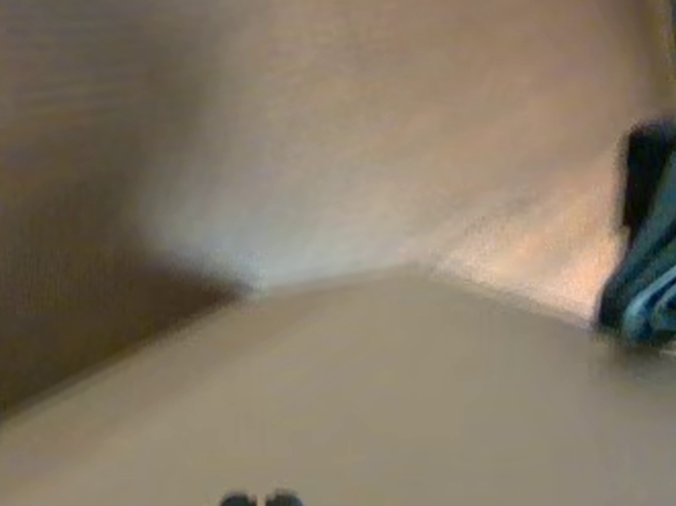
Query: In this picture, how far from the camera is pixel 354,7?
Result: about 44.1 cm
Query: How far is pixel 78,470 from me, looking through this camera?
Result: about 18.8 cm
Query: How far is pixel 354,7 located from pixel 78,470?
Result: about 34.9 cm
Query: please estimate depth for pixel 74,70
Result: about 29.2 cm
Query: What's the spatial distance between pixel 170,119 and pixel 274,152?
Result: about 6.7 cm
